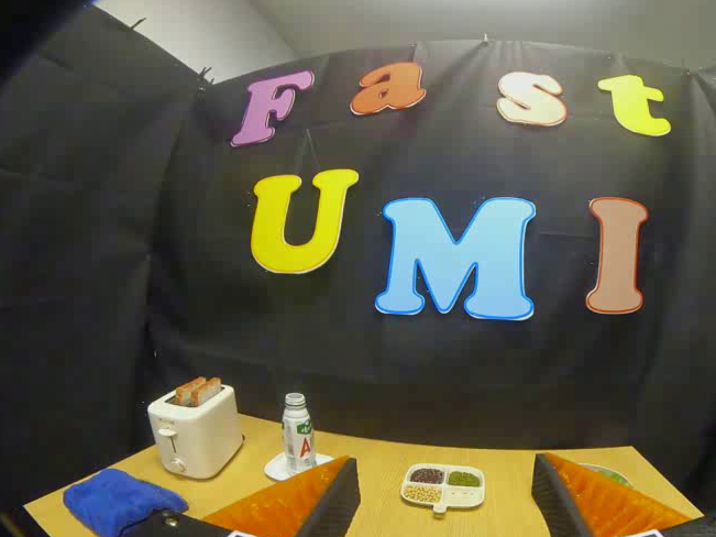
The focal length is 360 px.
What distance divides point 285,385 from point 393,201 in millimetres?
628

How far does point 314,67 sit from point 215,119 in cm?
43.9

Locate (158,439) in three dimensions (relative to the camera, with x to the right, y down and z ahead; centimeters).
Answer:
(-43.3, 35.9, 57.4)

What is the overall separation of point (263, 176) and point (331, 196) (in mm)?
273

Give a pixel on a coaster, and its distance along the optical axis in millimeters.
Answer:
[279,468], 629 millimeters

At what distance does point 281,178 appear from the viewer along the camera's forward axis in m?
1.053

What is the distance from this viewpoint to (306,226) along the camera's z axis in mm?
989

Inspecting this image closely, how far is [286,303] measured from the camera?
3.189 ft

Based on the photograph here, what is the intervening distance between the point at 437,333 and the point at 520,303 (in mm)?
212

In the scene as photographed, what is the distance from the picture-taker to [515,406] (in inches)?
28.51

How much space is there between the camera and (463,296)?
80.6 cm

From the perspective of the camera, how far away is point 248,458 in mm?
689

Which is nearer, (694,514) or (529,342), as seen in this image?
(694,514)

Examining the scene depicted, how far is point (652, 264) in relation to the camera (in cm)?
65.9

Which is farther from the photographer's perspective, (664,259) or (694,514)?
(664,259)

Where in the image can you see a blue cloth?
(118, 500)

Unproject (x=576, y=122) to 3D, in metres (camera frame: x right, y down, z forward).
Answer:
(0.549, -0.485, 0.775)

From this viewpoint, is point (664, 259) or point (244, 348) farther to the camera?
point (244, 348)

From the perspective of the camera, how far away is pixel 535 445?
0.692 meters
